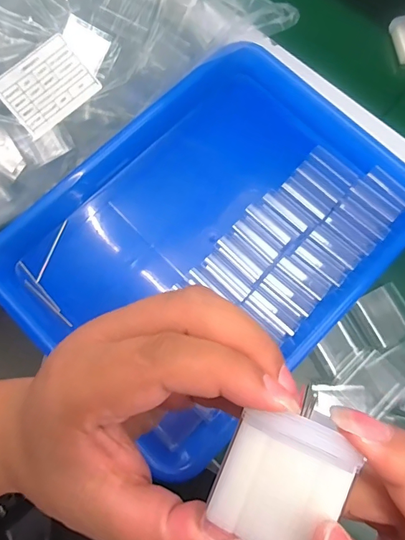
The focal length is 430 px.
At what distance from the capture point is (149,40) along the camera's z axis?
34.6 cm

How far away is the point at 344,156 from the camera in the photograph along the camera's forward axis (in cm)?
38.8

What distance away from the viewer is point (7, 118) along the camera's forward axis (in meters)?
0.317

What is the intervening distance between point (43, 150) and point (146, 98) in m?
0.106

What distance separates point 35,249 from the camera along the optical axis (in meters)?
0.371

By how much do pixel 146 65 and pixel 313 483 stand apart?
326mm

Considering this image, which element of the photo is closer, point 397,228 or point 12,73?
point 12,73

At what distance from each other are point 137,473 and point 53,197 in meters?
0.260

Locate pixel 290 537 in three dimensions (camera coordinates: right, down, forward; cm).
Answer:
(2.9, 8.6, 14.4)

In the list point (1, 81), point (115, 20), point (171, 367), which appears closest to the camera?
point (171, 367)

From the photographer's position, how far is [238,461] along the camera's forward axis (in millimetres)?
151

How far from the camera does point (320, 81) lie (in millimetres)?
416

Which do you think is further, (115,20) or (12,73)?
(115,20)

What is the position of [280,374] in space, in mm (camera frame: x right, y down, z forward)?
(28, 37, 156)

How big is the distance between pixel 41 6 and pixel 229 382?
1.062ft

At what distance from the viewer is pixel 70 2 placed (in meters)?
0.332

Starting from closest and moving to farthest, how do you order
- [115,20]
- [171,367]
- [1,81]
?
1. [171,367]
2. [1,81]
3. [115,20]

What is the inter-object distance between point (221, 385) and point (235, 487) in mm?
37

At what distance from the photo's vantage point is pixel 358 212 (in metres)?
0.347

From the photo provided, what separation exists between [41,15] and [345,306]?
33.0cm

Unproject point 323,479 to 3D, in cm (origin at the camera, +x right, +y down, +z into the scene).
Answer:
(3.9, 6.8, 14.4)

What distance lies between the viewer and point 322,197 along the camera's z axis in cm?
34.7
